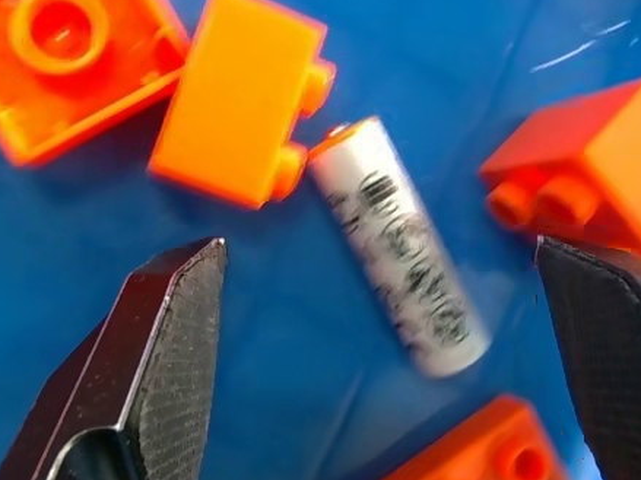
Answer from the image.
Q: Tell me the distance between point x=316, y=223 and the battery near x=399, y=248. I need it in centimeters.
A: 1.7 centimetres
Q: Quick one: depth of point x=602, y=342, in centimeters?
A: 8.1 centimetres
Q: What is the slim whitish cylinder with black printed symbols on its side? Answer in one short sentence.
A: It is a battery.
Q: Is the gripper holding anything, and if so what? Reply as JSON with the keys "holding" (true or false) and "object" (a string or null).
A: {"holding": false, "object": null}
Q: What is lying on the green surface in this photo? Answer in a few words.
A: The surface is blue, not green; toy bricks and a battery lie on it.
